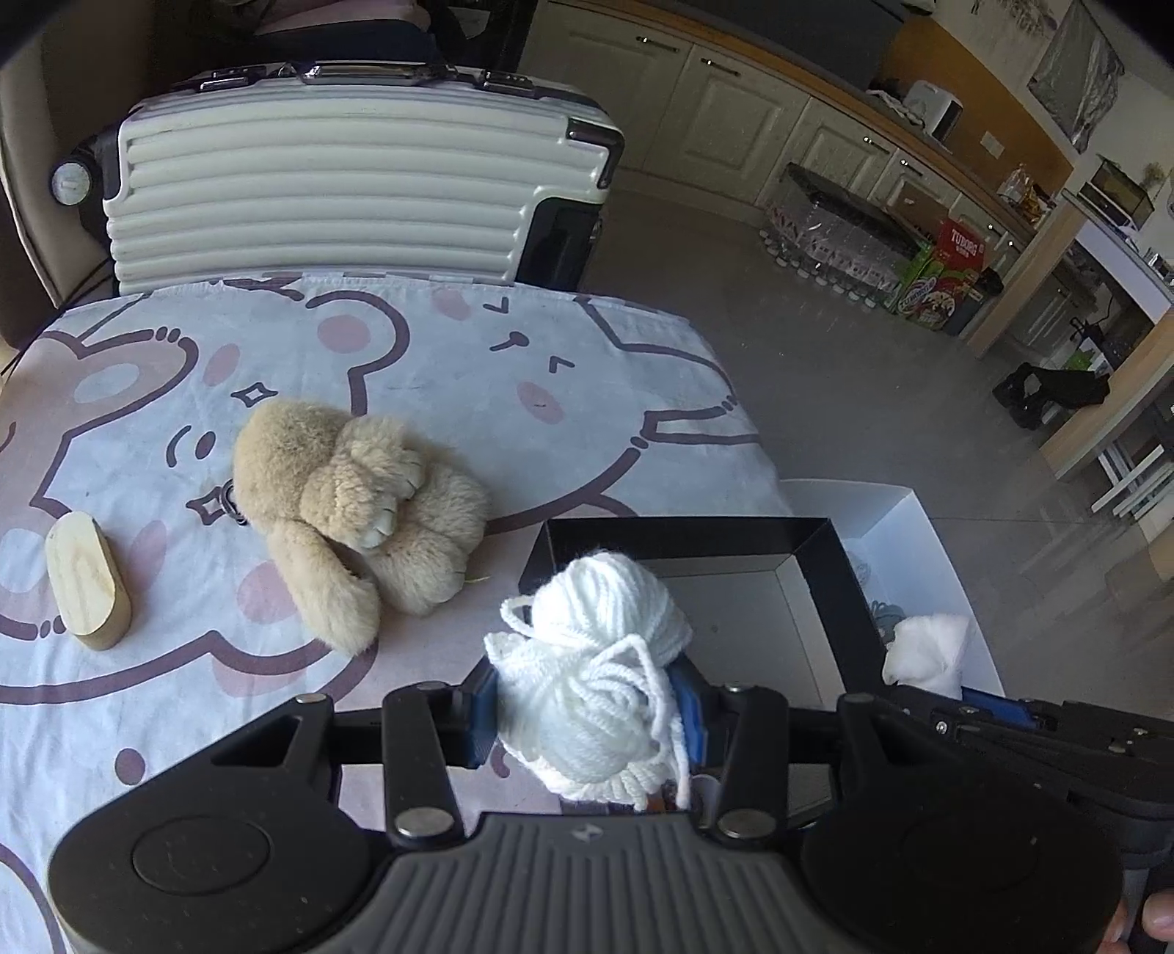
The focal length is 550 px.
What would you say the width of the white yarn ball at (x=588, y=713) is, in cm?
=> 4.0
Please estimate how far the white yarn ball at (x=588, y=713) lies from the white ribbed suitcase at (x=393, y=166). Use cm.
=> 45.5
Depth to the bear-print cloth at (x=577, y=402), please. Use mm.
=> 431
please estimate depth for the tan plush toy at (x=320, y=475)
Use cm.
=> 25.2
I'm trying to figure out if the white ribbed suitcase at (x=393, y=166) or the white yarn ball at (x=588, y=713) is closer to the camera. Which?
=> white yarn ball
